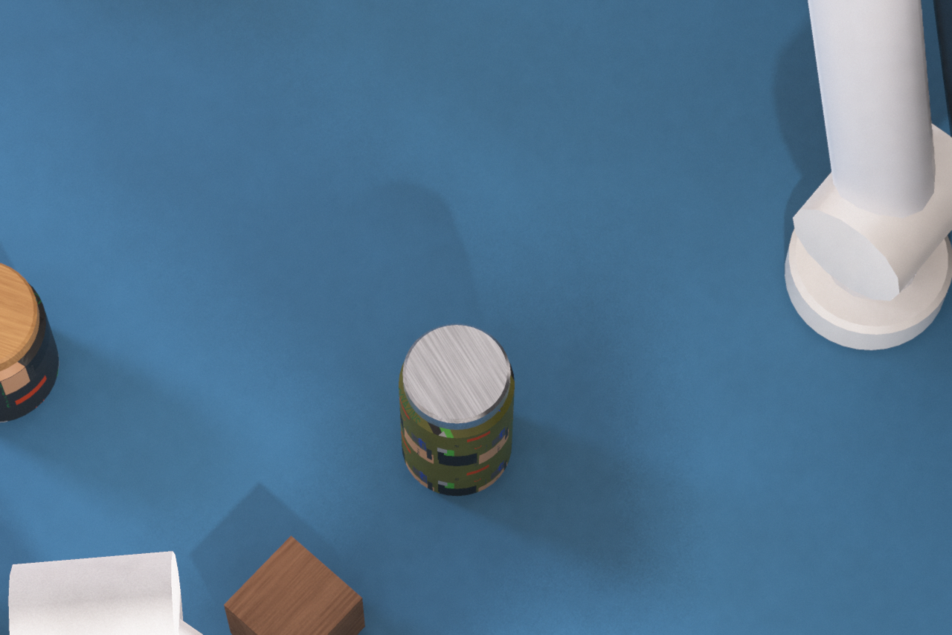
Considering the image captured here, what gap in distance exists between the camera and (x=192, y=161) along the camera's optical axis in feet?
6.73

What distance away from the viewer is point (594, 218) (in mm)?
2036

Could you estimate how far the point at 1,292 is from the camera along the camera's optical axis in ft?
6.27

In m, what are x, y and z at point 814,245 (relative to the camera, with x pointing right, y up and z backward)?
(0.215, 0.046, -1.922)

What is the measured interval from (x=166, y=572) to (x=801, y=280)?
33.96 inches

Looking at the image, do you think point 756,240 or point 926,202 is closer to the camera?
point 926,202

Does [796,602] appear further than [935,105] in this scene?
No

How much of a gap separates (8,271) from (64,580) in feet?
2.44

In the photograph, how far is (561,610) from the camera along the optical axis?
1929 millimetres

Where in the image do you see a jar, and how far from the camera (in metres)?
(457, 409), 1.840 metres

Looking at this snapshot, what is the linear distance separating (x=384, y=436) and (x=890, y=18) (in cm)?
47.0

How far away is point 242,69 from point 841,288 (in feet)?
1.44

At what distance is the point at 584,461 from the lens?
196.8 cm

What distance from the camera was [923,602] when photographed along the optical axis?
1933 mm

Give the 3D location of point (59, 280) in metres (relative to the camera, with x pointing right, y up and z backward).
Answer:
(-0.277, 0.025, -2.016)

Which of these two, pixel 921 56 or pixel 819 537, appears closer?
pixel 921 56

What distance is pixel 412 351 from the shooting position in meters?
1.85

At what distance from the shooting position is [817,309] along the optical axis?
1975 millimetres
